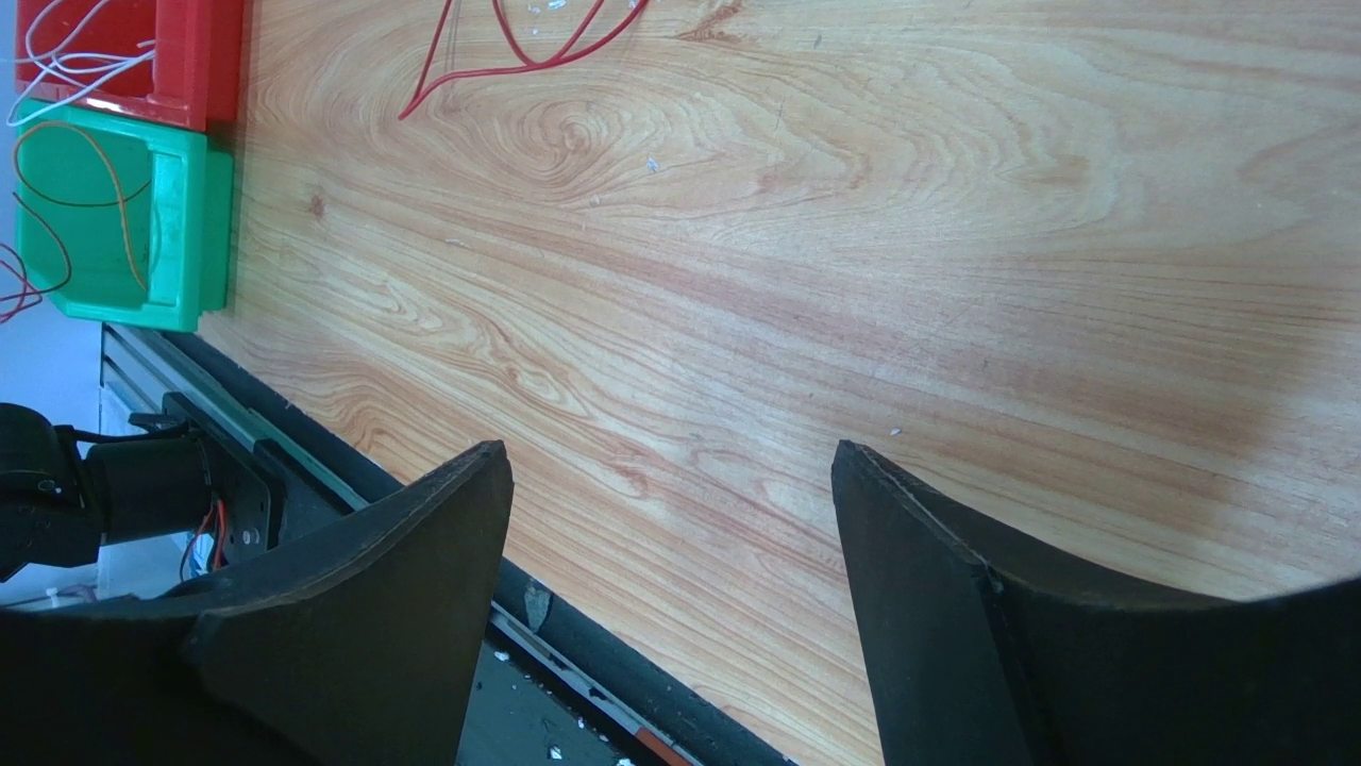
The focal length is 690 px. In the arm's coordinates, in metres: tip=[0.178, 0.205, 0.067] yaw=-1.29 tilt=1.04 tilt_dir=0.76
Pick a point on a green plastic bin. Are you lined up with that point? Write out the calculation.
Green plastic bin: at (167, 163)
Spot straight below the gripper: (796, 439)
Gap right in the picture ≈ -0.392 m
Gap up in the picture ≈ 0.148 m
Picture right, in the arm's axes = (cos(yaw), sin(yaw)) = (cos(-1.29), sin(-1.29)) = (0.277, -0.961)
Picture up, in the arm's axes = (-sin(yaw), cos(yaw)) = (0.961, 0.277)
Move = gap right · picture right + gap up · picture up = -0.392 · (0.277, -0.961) + 0.148 · (0.961, 0.277) = (0.034, 0.418) m
New position = tip + move = (0.178, 0.205) + (0.034, 0.418) = (0.212, 0.623) m
Length of the move = √(0.034² + 0.418²) = 0.419 m
Lined up (within 0.02 m)? 0.419 ≥ 0.02, so no
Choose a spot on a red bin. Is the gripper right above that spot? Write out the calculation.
Red bin: at (177, 92)
Spot straight below the gripper: (796, 439)
Gap right in the picture ≈ -0.374 m
Gap up in the picture ≈ 0.185 m
Picture right, in the arm's axes = (cos(yaw), sin(yaw)) = (cos(-1.29), sin(-1.29)) = (0.277, -0.961)
Picture up, in the arm's axes = (-sin(yaw), cos(yaw)) = (0.961, 0.277)
Move = gap right · picture right + gap up · picture up = -0.374 · (0.277, -0.961) + 0.185 · (0.961, 0.277) = (0.074, 0.411) m
New position = tip + move = (0.178, 0.205) + (0.074, 0.411) = (0.252, 0.616) m
Length of the move = √(0.074² + 0.411²) = 0.418 m
Lined up (within 0.02 m)? 0.418 ≥ 0.02, so no
